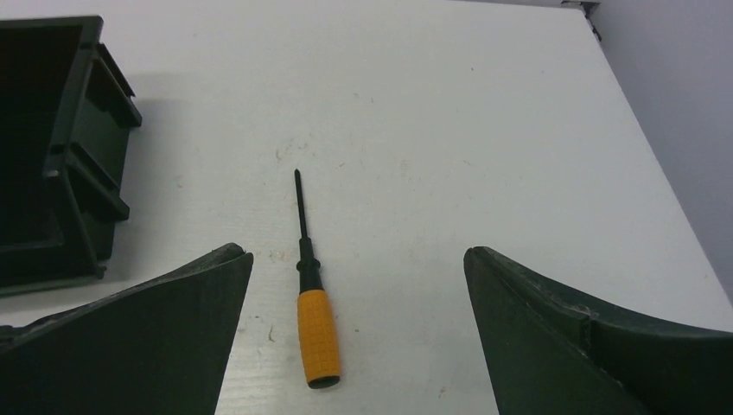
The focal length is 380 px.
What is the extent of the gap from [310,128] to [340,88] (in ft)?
0.18

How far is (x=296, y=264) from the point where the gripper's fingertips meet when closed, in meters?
0.12

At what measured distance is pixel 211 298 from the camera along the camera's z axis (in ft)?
0.37

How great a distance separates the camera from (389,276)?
26.1cm

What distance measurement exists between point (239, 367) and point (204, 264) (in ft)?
0.45

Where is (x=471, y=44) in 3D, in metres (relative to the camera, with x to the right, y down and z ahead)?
(0.116, -0.175, 0.401)

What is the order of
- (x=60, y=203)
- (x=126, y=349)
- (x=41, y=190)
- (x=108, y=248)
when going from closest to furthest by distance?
(x=126, y=349), (x=60, y=203), (x=108, y=248), (x=41, y=190)

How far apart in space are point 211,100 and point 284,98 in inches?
2.56

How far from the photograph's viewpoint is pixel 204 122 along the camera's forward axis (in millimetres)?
320

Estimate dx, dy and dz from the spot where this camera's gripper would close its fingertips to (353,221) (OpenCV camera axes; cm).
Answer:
(-0.4, -0.7, 13.2)

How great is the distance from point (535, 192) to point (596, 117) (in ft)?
0.41

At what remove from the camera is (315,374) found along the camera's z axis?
20.6cm

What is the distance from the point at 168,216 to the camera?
0.27 metres

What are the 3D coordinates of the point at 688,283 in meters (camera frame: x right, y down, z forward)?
(0.242, 0.057, 0.276)

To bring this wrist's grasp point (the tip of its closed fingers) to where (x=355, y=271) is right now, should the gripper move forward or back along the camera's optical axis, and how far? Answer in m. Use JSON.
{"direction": "forward", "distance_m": 0.112}

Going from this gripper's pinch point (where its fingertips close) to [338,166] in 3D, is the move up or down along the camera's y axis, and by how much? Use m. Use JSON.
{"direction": "up", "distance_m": 0.051}

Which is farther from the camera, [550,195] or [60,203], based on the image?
[550,195]

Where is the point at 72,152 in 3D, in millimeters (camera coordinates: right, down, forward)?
(-163, -30, 208)

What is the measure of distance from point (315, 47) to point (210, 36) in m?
0.11

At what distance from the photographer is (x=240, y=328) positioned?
23.7 cm

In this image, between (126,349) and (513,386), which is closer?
(126,349)

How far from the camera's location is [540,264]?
274 millimetres

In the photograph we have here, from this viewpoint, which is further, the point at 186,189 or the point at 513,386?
the point at 186,189

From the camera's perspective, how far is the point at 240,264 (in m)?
0.14

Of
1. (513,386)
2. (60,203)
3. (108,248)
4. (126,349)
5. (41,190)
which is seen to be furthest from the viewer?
(41,190)

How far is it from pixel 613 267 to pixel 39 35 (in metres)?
0.45

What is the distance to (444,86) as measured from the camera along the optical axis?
0.36 m
